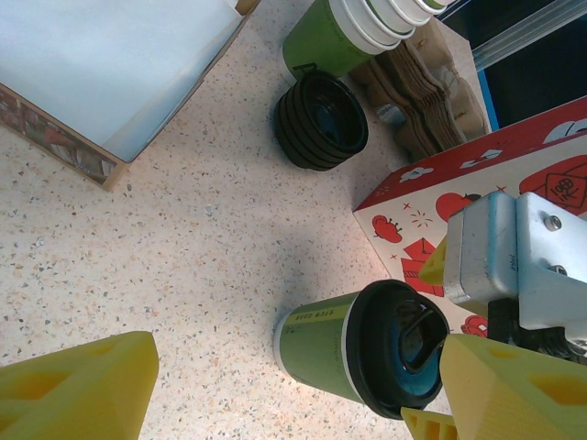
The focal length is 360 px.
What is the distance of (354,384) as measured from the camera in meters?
0.21

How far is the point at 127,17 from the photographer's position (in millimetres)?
262

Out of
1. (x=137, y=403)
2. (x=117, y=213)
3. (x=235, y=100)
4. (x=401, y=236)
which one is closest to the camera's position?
(x=137, y=403)

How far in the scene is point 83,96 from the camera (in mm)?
232

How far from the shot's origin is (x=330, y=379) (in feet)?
0.75

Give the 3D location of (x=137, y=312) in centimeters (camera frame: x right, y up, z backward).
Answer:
(-10.8, -6.4, -24.5)

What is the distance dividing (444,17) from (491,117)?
0.776 ft

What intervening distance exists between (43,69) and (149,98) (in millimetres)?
64

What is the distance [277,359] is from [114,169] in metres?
0.19

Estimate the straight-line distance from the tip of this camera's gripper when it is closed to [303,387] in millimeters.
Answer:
247

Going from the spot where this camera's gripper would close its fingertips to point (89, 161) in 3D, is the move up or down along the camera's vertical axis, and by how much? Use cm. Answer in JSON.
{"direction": "up", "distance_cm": 7.0}

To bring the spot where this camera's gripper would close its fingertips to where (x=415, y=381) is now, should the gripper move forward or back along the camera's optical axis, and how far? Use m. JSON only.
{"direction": "forward", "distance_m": 0.123}

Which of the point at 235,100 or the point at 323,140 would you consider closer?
the point at 323,140

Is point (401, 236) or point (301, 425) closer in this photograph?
point (301, 425)

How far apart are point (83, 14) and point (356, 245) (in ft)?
1.03

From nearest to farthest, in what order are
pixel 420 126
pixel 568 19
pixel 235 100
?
pixel 235 100 < pixel 420 126 < pixel 568 19

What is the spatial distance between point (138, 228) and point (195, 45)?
157mm

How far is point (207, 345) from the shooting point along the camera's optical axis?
27.0cm

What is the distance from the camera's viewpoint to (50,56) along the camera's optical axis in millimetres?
225

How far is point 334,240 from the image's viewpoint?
37.9 cm

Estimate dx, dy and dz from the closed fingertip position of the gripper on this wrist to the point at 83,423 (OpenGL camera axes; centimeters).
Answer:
(-3.9, -0.3, 2.9)

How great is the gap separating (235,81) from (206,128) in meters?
0.07

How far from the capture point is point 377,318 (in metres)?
0.22

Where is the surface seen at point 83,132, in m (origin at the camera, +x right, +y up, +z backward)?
(-0.134, 0.056, -0.226)

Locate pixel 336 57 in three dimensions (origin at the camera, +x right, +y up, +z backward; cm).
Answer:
(4.1, 15.6, -34.1)

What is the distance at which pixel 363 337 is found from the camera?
8.50 inches
